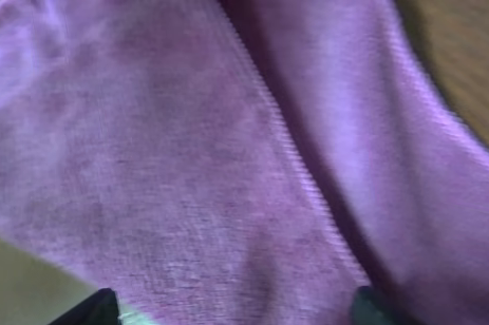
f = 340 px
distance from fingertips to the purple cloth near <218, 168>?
7.2 centimeters

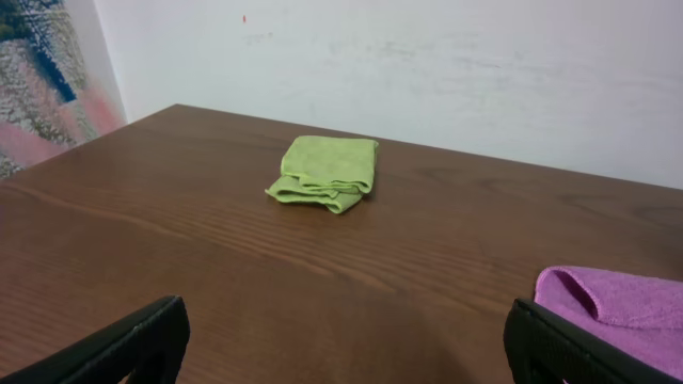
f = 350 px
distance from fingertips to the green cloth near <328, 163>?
36.4 centimeters

